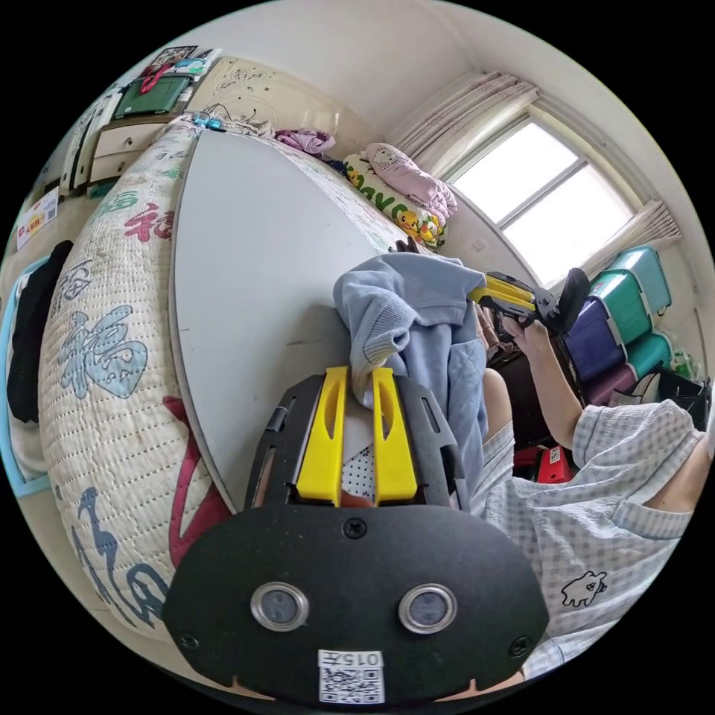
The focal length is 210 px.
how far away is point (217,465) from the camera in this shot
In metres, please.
0.10 metres.
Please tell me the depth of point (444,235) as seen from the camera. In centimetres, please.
160 centimetres.
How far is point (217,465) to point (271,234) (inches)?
12 inches.
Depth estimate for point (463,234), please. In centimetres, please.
157 centimetres.
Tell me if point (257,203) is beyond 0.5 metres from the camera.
No.
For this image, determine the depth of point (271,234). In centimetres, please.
26 centimetres.
